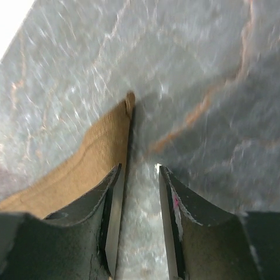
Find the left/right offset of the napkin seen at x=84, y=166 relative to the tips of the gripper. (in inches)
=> 2.0 in to the left
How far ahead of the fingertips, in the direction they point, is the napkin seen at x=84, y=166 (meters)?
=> roughly 0.035 m
